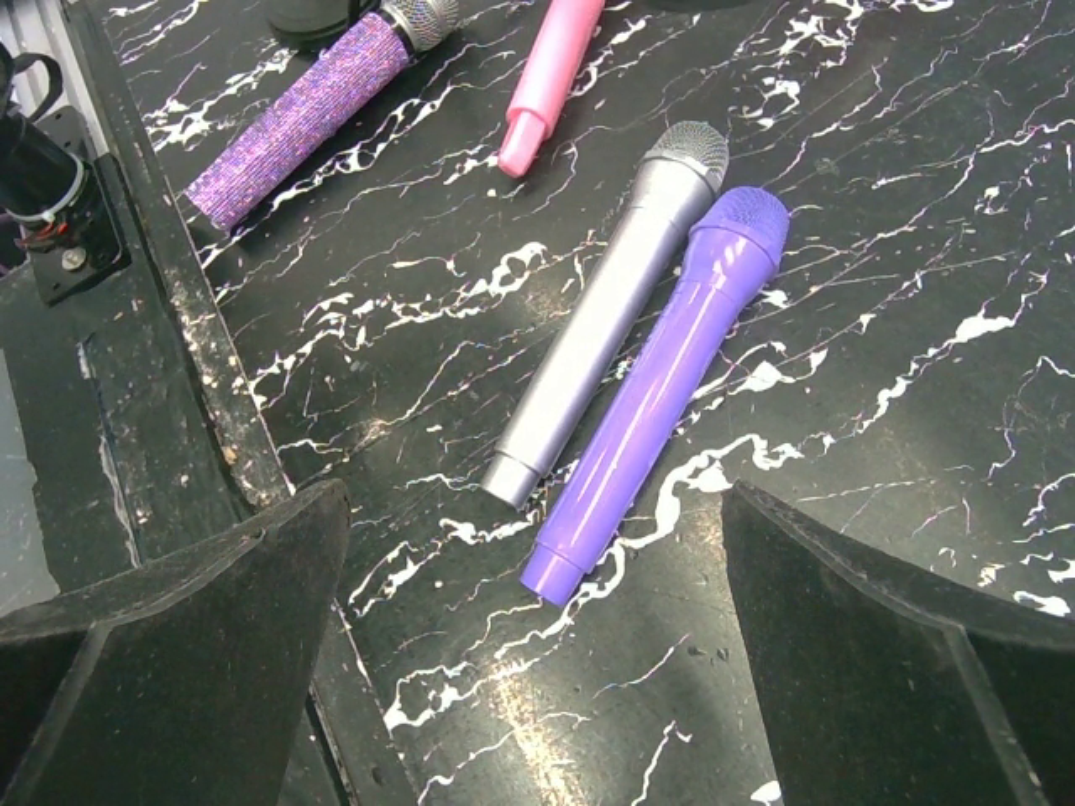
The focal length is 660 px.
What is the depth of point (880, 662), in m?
0.080
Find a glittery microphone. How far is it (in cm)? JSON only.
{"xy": [372, 54], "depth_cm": 45.4}
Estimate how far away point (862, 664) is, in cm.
8.4
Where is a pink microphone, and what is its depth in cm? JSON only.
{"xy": [565, 34], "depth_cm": 42.7}
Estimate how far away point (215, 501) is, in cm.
39.1
